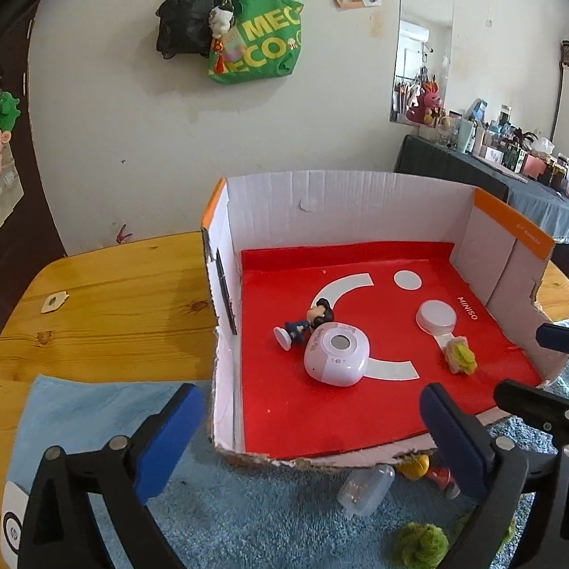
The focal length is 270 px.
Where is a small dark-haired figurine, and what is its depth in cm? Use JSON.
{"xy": [294, 332], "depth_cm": 21.5}
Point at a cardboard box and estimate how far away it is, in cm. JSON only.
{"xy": [502, 253], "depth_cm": 23.5}
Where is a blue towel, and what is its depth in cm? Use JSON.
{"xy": [254, 521], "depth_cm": 12.6}
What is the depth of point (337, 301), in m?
0.264
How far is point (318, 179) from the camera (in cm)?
24.0
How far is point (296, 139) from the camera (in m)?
1.023
